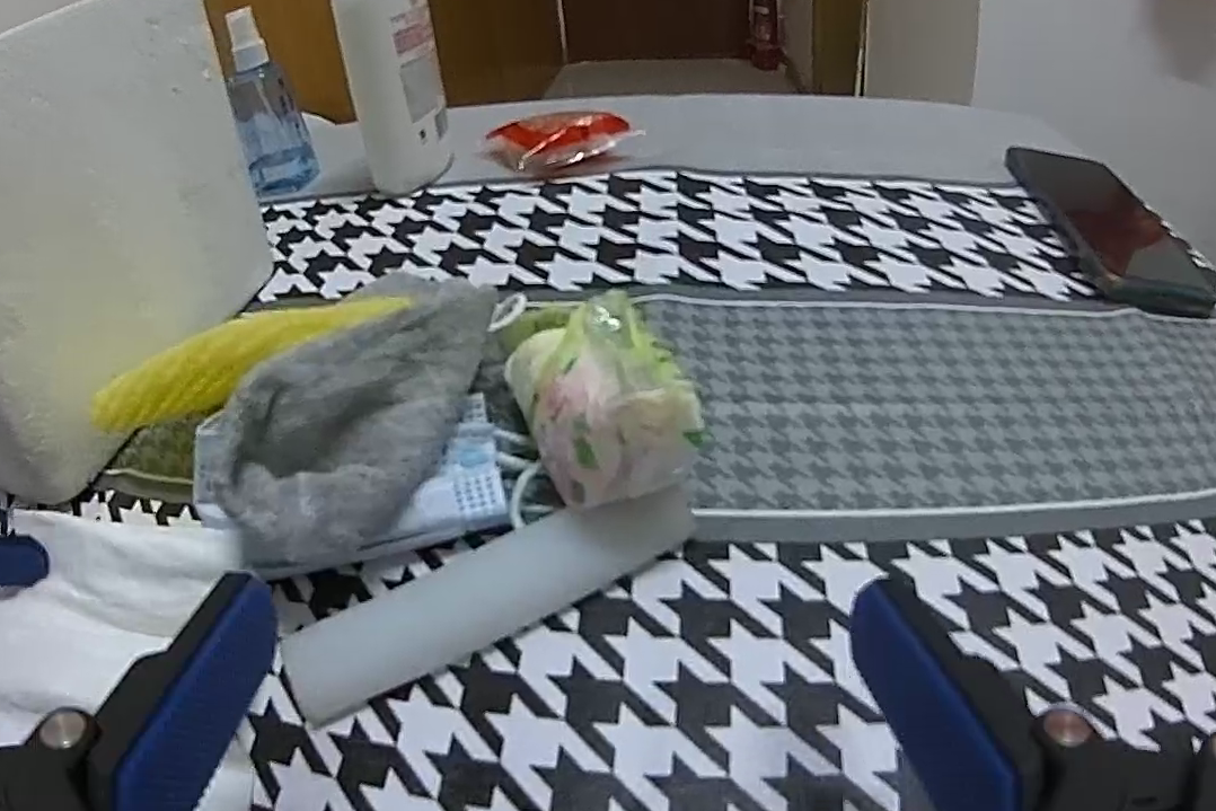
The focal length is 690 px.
**Going from the small blue spray bottle at (263, 109) to the small floral pouch at (618, 403), what are the camera-frame left/right, up/down and forward/back distances? (Unit: centimetres)**
right by 20.5, down by 17.9, back by 24.5

**Is the crumpled grey cloth at (347, 425) narrow enough for the jaws at an opening of 3 cm? (Y/N)**
N

**Considering only the vertical axis of the image, is the red packet down or up from the small floral pouch?**
up

**Would the dark phone need to be nudged right or left to be horizontally centred in the image?**
left

**From the camera's view, to reach the dark phone, which way must the crumpled grey cloth at (347, 425) travel horizontally?**
right

